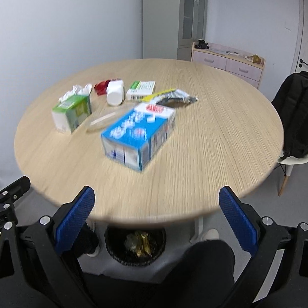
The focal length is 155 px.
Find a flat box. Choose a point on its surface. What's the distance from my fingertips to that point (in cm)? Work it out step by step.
Where the fingertips would meet: pixel (159, 188), depth ~ 12.9 cm
Flat box: pixel (141, 89), depth ~ 36.2 cm
Forward = object depth - fingertip depth = 36.2 - 12.9 = 23.3 cm
Right of the fingertips ~ -4.3 cm
Down from the fingertips ~ -17.7 cm
Total distance = sqrt(forward**2 + right**2 + down**2) = sqrt(23.3**2 + (-4.3)**2 + (-17.7)**2) = 29.6 cm
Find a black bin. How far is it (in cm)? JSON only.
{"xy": [135, 243], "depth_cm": 67.9}
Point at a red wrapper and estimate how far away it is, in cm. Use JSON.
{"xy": [100, 85], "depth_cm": 39.9}
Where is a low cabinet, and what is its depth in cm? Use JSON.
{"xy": [226, 60], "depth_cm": 129.3}
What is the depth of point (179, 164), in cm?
21.4
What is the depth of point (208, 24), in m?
1.449
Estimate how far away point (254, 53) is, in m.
1.371
